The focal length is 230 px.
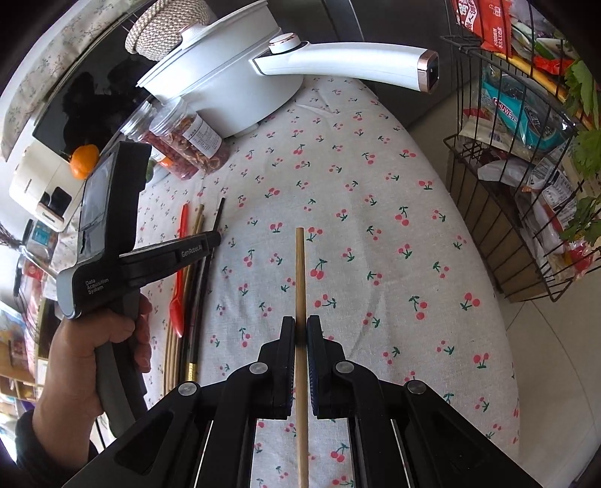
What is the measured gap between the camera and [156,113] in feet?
0.722

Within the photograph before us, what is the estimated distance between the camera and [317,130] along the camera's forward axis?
25.3 cm

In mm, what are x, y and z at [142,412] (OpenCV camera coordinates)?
(-123, 114, 118)

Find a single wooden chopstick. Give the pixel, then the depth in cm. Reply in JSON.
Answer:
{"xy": [299, 270], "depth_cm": 13.7}

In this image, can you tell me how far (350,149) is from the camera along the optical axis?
225mm

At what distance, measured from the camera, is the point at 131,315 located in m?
0.123

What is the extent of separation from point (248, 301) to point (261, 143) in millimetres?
214

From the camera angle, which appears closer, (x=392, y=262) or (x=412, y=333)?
(x=412, y=333)

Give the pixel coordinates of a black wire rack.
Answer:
(518,187)

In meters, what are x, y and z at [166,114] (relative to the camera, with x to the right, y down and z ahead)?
(-0.165, -0.182, 0.201)

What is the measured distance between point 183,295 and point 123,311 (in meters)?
0.126

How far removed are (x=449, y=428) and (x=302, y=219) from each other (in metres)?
0.201

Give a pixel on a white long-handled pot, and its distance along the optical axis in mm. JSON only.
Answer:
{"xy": [225, 75], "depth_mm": 201}

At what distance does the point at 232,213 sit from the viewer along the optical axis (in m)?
0.258

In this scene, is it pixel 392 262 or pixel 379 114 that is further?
pixel 379 114

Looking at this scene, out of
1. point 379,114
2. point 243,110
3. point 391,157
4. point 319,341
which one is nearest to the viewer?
point 319,341

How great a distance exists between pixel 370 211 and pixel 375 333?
0.103 metres

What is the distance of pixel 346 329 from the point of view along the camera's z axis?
0.169 meters

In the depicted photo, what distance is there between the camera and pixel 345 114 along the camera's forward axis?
0.246 metres

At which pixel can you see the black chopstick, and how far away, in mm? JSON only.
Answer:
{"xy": [219, 211], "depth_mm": 265}

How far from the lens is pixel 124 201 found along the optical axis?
0.110 m
